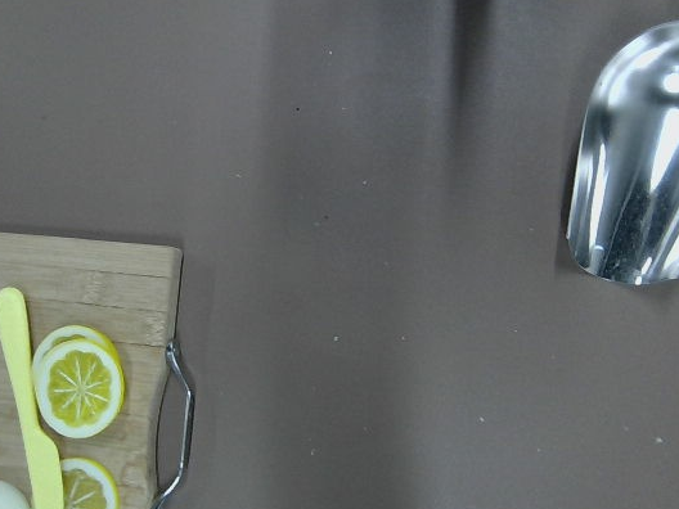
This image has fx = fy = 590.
I want to know how far point (x=288, y=145) is from the camera. (in metres) Number only. -> 0.399
I want to know how far point (x=328, y=341) is from the camera. (in metres) Number only. -> 0.385
I want to know how far point (x=62, y=205) is from the camera. (in metres) Number only. -> 0.416
I want to know how far point (x=630, y=467) is from the camera. (in metres) Number only. -> 0.355
I want to know how far point (x=85, y=252) is from the camera. (in metres) Number only. -> 0.393
I want to know how far point (x=341, y=154) is from the camera. (in metres) Number only. -> 0.394
What distance is point (x=553, y=321) from the camera at, in metres? Number only. -> 0.368
